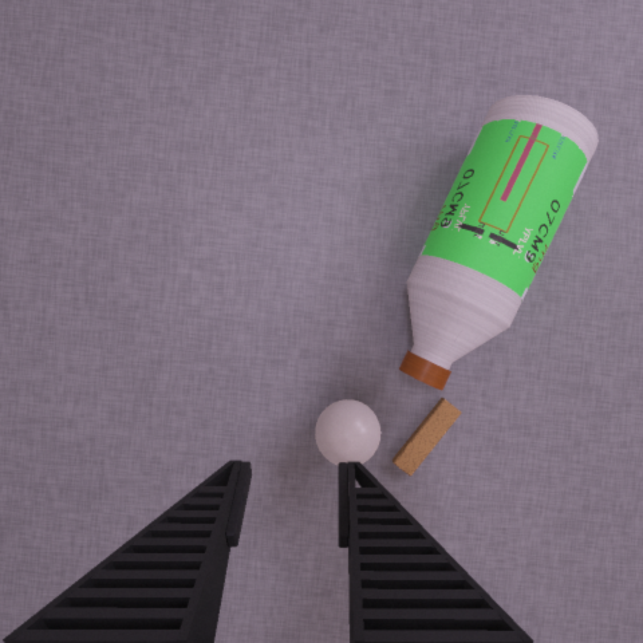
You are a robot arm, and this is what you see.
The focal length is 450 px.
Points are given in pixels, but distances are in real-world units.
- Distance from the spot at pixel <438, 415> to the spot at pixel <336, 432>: 7.7 cm
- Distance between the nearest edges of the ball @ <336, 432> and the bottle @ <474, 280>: 3.3 cm
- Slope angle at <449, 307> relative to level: 36°
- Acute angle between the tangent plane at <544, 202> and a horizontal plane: 21°
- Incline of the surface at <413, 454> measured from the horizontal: 1°
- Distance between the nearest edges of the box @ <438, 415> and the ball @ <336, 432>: 2.1 cm
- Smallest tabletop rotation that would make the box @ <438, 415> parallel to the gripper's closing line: 52°
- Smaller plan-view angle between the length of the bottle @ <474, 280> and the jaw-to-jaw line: 65°
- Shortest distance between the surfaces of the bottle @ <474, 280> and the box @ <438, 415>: 2.3 cm
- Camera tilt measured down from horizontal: 88°
